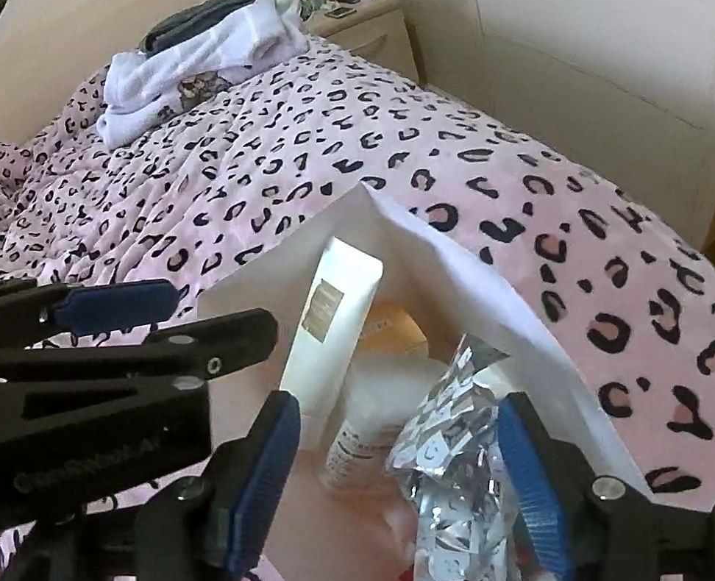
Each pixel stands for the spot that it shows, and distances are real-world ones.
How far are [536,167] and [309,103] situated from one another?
419mm

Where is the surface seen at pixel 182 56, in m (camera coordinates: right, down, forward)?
(-0.397, -0.510, 0.852)

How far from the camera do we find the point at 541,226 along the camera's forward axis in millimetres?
378

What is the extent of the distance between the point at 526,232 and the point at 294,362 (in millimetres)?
252

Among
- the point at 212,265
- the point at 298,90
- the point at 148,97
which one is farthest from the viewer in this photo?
the point at 148,97

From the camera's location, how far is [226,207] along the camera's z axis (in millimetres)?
562

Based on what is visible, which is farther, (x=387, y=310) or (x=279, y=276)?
(x=387, y=310)

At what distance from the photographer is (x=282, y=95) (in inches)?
30.37

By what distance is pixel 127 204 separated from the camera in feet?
2.177

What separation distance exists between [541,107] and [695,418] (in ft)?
3.587

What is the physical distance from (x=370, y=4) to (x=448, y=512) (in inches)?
67.13

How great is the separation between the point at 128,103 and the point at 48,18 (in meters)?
0.944

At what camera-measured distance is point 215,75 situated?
898 mm

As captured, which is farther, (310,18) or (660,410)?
(310,18)

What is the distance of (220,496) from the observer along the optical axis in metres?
0.079

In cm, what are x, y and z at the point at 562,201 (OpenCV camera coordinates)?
(19.3, -8.4, 39.2)

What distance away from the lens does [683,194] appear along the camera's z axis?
0.790 m

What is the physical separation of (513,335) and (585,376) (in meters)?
0.171

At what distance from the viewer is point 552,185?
0.408 metres

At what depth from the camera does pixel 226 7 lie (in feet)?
2.849

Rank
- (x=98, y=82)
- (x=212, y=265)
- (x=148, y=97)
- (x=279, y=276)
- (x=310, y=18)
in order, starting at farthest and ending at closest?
(x=310, y=18), (x=98, y=82), (x=148, y=97), (x=212, y=265), (x=279, y=276)

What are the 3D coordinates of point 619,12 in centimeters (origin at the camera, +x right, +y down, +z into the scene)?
(51.4, -56.3, 66.9)

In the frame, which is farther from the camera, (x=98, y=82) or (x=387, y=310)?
(x=98, y=82)
